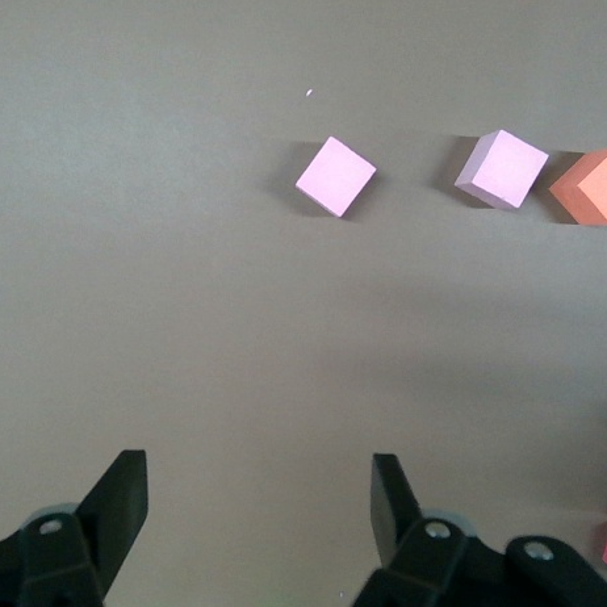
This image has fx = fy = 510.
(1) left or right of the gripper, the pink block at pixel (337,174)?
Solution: right
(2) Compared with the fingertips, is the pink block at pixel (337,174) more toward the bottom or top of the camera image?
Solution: top
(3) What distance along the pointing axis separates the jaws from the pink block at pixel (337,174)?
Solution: 15.3 inches
